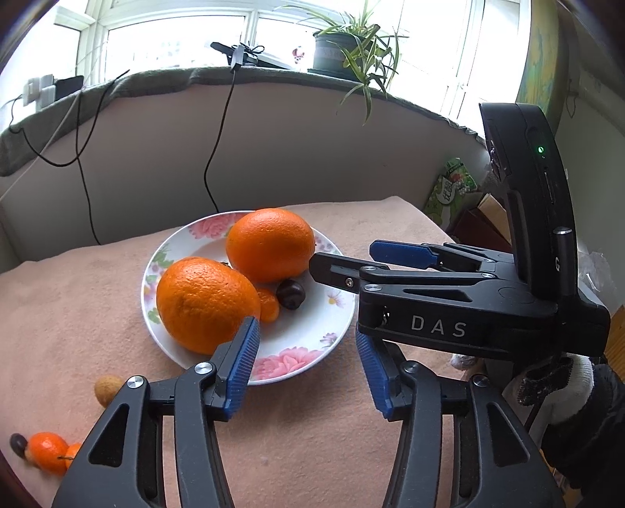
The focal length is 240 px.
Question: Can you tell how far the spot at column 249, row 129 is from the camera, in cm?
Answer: 35.0 centimetres.

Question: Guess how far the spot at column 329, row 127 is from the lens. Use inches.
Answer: 16.4 inches.

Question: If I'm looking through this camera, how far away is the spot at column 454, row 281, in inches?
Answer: 3.3 inches.

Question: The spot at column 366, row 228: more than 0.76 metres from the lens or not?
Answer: No.

